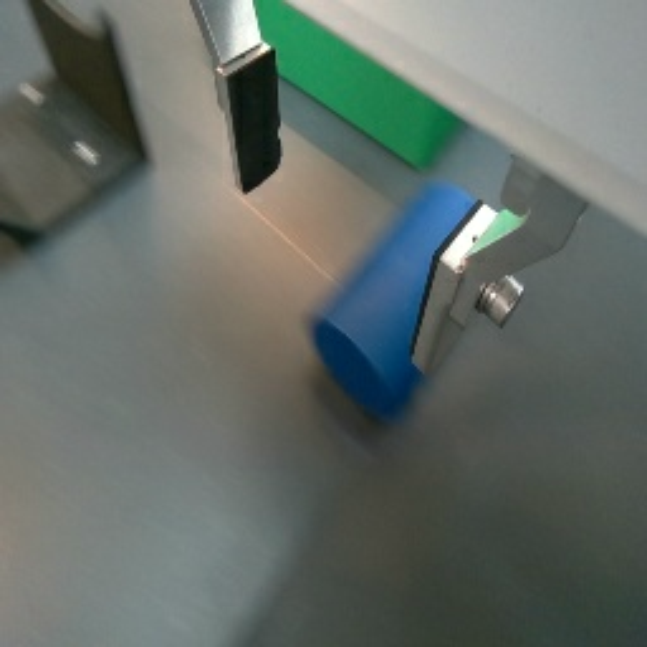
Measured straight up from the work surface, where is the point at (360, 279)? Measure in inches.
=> 1.3 in
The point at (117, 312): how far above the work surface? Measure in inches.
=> 0.0 in
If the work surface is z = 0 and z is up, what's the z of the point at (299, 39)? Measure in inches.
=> 1.2 in
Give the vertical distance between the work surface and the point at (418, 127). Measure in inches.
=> 0.9 in
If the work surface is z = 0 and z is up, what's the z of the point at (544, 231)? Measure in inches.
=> 4.6 in
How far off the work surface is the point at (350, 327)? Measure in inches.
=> 1.4 in
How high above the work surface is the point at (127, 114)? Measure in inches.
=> 1.2 in
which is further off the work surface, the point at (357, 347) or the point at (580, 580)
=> The point at (357, 347)
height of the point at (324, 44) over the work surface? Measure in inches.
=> 1.4 in
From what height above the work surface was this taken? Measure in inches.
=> 7.0 in
